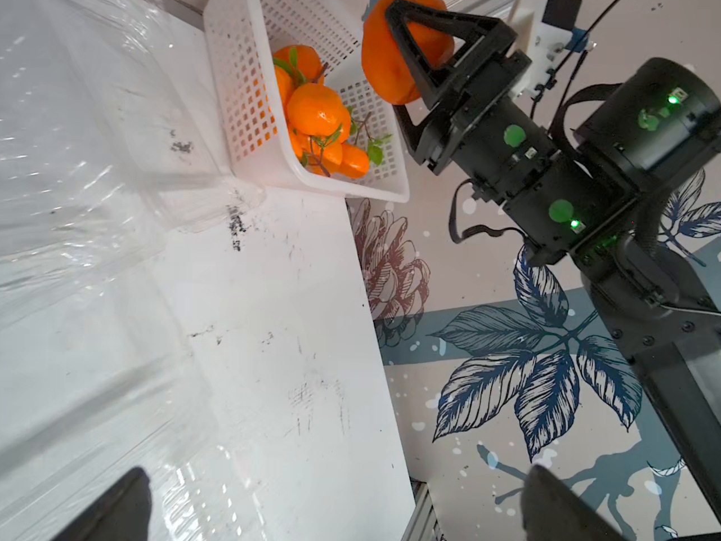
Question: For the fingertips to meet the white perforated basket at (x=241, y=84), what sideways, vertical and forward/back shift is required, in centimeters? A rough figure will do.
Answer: 10 centimetres left; 7 centimetres up; 37 centimetres forward

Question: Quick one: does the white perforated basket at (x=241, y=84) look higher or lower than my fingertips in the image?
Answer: higher

